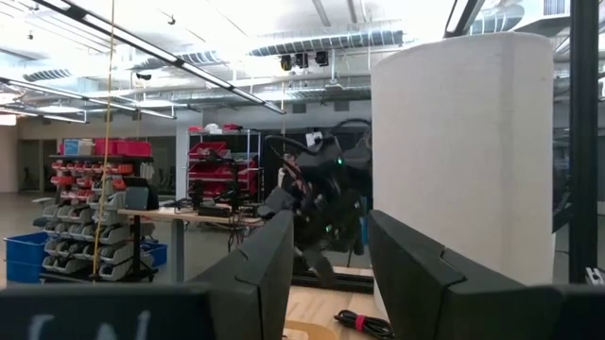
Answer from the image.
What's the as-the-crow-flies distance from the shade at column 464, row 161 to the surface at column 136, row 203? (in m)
around 2.86 metres

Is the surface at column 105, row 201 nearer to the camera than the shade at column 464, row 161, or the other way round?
the shade at column 464, row 161

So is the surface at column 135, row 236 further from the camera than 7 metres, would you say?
nope

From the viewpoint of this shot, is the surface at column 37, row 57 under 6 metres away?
yep

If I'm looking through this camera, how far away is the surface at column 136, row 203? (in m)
around 2.62 metres

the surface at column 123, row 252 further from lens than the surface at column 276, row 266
yep

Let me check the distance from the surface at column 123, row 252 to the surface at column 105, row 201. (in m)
around 0.51 metres

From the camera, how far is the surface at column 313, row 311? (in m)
around 0.66 metres

